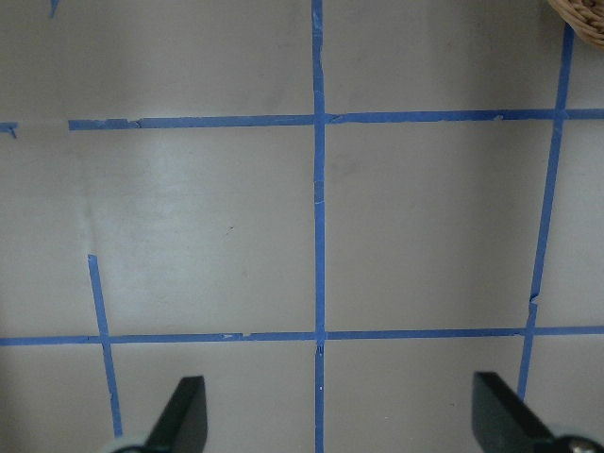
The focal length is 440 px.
tcp to the wicker basket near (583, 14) along the approach axis, how far
(in metres) Round it. Leave out the unit.
0.20
left or right to line up w/ the wicker basket?
right
What up/down adjustment of the end effector, in its own frame, centers it on the wicker basket, in metres? Round it. Leave out the unit. Count down as positive.
-0.20
